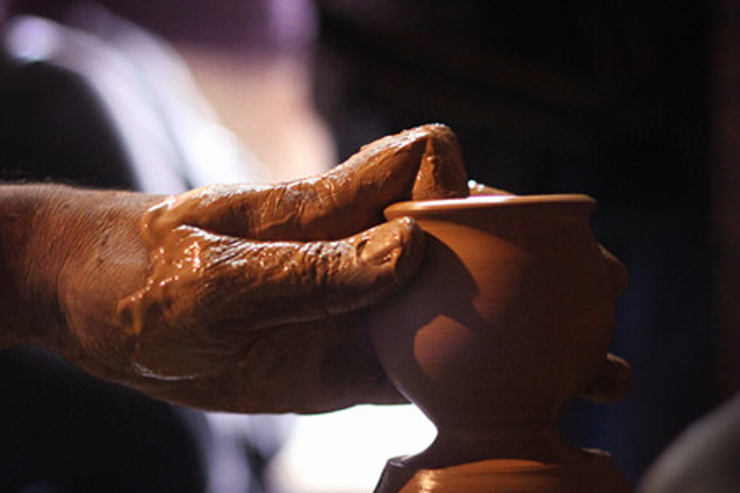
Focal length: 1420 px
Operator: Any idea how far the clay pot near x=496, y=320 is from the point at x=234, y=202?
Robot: Around 11.4 centimetres
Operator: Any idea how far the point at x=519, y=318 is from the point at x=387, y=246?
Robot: Around 5.3 centimetres
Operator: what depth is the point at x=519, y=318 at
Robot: Around 50.5 centimetres
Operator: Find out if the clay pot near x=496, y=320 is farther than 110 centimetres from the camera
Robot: No
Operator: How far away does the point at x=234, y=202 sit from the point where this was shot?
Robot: Around 53.7 centimetres
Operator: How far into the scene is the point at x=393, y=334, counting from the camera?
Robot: Around 52.1 centimetres
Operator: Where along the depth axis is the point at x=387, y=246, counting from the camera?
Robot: Around 50.2 centimetres
